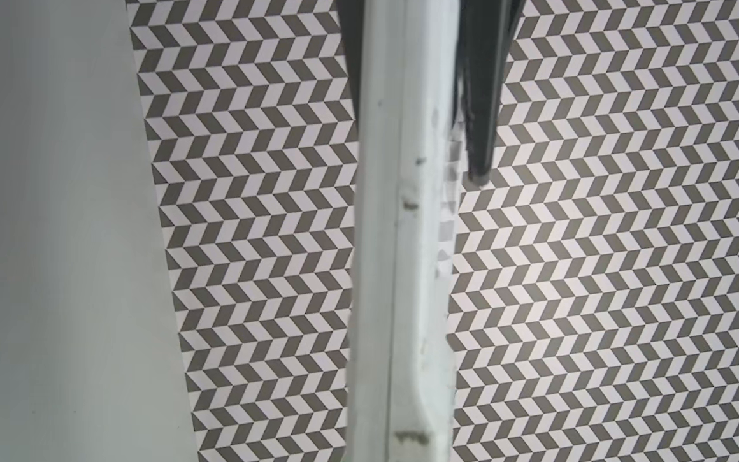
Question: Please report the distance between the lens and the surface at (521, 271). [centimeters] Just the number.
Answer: 56.1

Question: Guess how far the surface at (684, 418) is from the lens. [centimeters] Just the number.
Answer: 56.5

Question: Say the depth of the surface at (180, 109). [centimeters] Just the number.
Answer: 56.0

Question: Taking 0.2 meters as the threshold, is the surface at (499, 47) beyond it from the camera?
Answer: Nope

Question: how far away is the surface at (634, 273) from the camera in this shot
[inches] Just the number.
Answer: 22.4

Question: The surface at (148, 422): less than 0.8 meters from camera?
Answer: Yep

